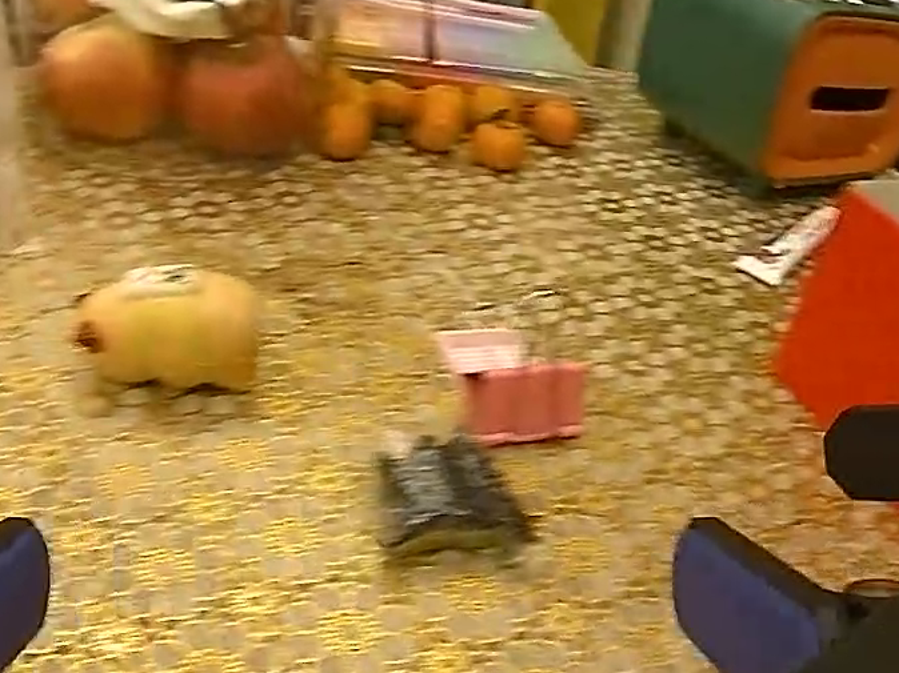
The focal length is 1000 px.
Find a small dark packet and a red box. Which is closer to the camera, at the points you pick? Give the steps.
Small dark packet: at (448, 503), depth ≈ 34.3 cm
Red box: at (895, 363), depth ≈ 39.8 cm
Comparison: 34.3 < 39.8
Closer: small dark packet
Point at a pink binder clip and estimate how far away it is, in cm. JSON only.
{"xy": [515, 389], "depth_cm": 39.6}
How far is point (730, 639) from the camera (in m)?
0.117
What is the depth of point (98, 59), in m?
0.538
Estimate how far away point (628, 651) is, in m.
0.321
